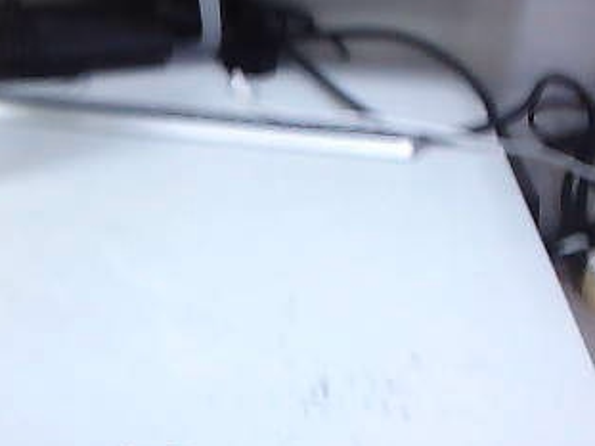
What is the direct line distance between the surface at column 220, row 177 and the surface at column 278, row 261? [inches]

About 3.2 inches, straight-line.

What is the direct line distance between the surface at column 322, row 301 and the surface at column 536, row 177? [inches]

About 8.9 inches, straight-line.

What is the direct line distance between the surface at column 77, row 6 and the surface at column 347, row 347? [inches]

About 12.8 inches, straight-line.

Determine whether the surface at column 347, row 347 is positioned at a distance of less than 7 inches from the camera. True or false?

False.

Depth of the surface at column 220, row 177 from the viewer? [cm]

Maybe 43.5 centimetres.

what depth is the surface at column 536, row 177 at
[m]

I'd estimate 0.523 metres.

